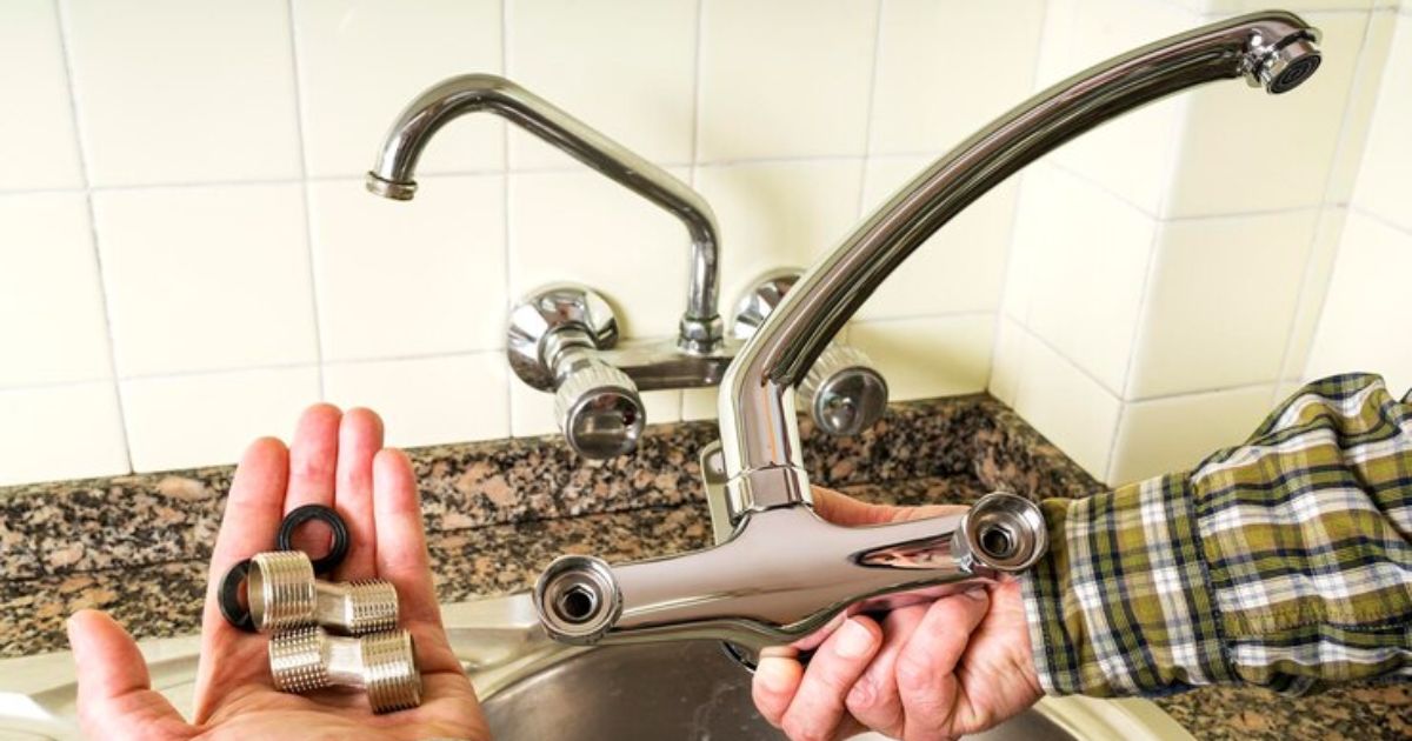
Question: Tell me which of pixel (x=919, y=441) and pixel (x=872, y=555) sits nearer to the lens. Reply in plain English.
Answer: Pixel (x=872, y=555) is nearer.

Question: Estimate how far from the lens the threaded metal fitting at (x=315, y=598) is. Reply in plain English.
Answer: 0.738 m from the camera.

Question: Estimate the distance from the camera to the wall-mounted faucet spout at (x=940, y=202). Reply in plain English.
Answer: Somewhere near 0.713 m.

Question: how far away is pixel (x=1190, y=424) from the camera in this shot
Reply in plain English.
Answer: Somewhere near 0.932 m.

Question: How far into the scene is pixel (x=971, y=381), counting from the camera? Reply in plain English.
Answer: Maybe 1.005 m.

